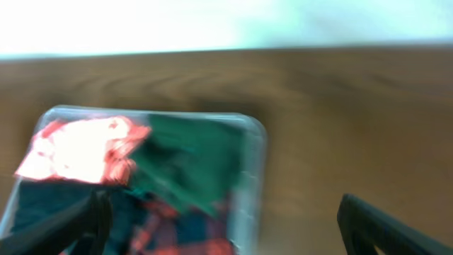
1. From the wrist camera, does the dark garment at column 46, row 197 show up left or right of the gripper?
A: right
B: left
B
2. In which direction and by how much should the end effector translate sideways to align with the green garment at column 186, row 158?
A: 6 cm right
B: 6 cm left
B
3. tcp to the green garment at column 186, row 158 along the approach axis, how far
A: 95 cm
B: 35 cm
C: 58 cm
D: 22 cm
D
4. Compute the distance along the gripper's forward axis from the finger tips to the dark garment at column 46, row 197.
A: 84 cm
B: 20 cm
C: 170 cm
D: 41 cm
B
